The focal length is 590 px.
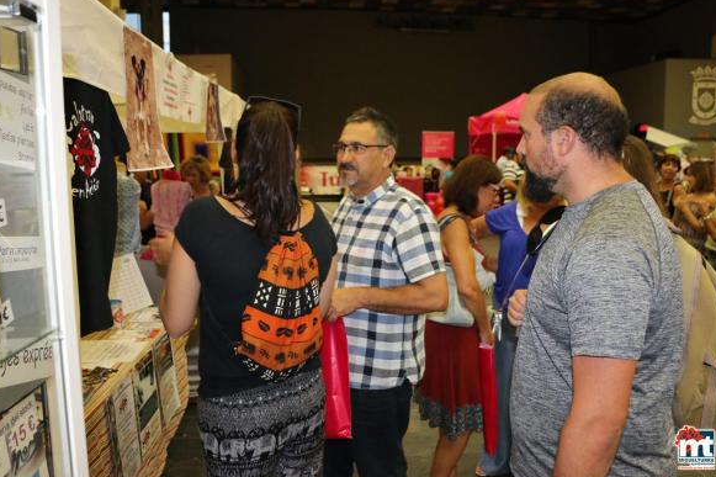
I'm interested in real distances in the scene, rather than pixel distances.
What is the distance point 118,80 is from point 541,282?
4.10ft

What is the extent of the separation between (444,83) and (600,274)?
1598cm

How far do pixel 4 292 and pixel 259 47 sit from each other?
50.5ft

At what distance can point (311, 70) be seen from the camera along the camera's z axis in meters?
15.6

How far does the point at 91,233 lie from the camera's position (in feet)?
4.99

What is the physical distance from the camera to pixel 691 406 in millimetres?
1697

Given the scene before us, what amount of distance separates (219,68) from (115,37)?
1071 centimetres

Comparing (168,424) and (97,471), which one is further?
(168,424)

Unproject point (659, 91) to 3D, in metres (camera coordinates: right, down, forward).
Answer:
(6.74, -3.27, 13.07)

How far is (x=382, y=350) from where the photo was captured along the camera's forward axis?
1969mm

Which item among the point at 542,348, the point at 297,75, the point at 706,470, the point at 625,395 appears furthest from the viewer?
the point at 297,75

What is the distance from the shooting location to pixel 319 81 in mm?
15693

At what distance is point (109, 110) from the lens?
1.65m

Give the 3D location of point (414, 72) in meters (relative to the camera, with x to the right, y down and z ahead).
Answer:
(1.55, -4.55, 16.05)

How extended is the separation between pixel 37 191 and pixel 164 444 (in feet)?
7.87

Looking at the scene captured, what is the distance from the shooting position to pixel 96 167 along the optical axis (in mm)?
1569

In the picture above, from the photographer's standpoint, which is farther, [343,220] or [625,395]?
[343,220]

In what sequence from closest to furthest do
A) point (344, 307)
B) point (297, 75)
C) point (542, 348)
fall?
point (542, 348)
point (344, 307)
point (297, 75)

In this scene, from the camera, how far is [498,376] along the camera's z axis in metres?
2.92

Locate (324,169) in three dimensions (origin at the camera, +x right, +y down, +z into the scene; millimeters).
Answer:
(-706, -1466, 12479)

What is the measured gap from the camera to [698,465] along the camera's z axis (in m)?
2.89

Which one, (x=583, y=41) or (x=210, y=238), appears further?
(x=583, y=41)

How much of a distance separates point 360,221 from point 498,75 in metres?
15.7
